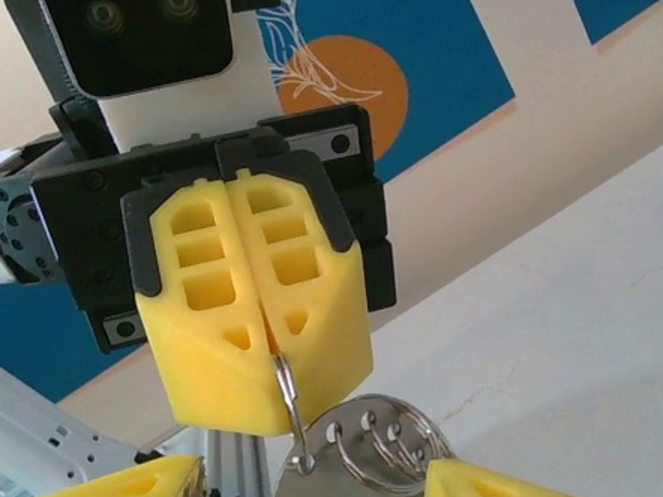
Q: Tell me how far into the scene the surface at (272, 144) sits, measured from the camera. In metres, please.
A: Maybe 0.161 metres.
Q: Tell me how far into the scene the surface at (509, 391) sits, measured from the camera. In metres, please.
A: Maybe 0.525 metres.
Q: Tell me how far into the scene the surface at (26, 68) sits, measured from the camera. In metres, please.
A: Maybe 0.627 metres.
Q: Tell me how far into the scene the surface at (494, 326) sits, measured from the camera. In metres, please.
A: Maybe 0.610 metres.
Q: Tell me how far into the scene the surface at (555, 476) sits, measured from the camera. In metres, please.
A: Maybe 0.430 metres.
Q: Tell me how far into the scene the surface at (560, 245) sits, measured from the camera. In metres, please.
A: Maybe 0.665 metres.
